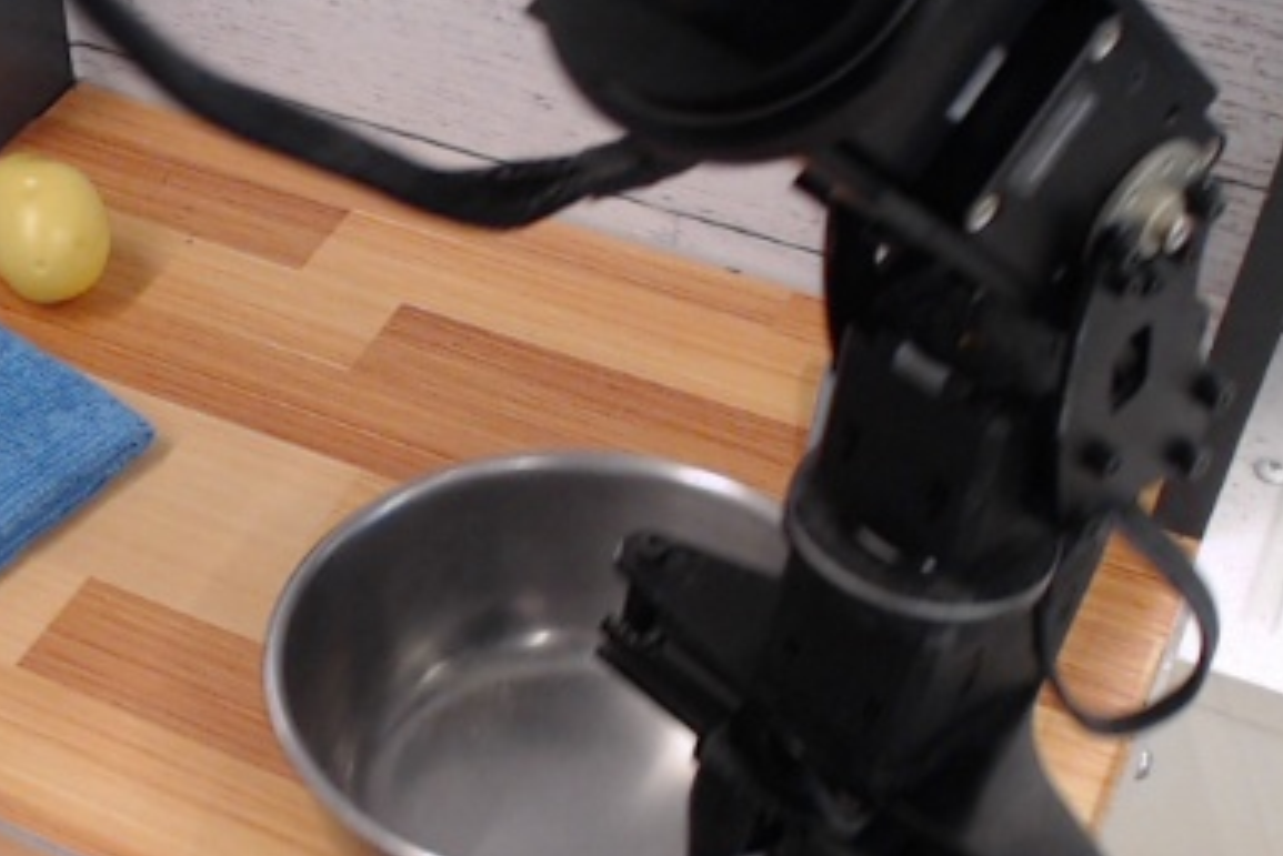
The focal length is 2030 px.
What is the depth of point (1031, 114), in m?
0.22
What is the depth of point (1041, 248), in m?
0.24
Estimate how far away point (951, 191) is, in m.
0.23
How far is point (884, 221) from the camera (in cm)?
22.2
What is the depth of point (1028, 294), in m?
0.24
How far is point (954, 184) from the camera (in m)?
0.23
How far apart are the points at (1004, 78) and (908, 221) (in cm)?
2.0
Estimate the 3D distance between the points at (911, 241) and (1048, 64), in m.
0.02
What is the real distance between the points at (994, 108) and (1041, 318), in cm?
3.4
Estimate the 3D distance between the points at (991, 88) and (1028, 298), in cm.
3.2
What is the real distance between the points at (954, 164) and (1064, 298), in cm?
3.1
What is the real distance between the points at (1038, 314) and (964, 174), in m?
0.03
